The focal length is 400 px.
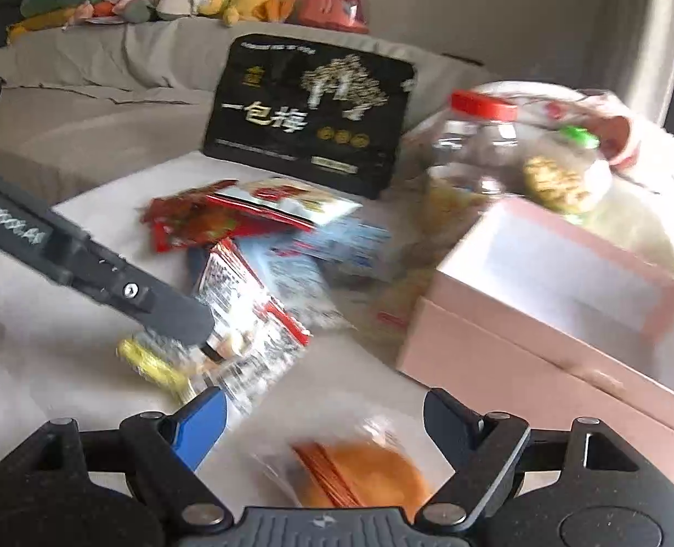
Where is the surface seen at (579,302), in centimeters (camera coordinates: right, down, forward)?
(22.5, 2.4, 33.1)

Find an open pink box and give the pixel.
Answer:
(566, 322)

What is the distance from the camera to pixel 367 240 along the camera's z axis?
0.31 metres

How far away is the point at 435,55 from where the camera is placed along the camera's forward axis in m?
0.95

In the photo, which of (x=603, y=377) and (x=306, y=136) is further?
(x=306, y=136)

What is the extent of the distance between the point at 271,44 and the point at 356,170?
194 millimetres

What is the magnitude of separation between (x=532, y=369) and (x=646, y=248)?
1.053 feet

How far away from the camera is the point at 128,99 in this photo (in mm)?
1091

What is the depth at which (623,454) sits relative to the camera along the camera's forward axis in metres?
0.07

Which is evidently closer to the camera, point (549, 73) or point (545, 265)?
point (545, 265)

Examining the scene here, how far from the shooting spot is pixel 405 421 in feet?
0.66

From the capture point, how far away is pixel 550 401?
181 mm

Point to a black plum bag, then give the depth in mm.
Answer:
[314,114], 447 mm

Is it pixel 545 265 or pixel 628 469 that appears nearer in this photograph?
pixel 628 469

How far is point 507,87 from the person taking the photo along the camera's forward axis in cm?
50.3

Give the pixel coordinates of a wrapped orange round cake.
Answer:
(363, 476)

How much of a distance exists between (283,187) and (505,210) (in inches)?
7.54

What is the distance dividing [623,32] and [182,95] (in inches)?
46.84

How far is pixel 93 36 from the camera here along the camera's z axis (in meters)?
1.20

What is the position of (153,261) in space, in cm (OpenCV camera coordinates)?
(-13.5, -1.0, 28.1)
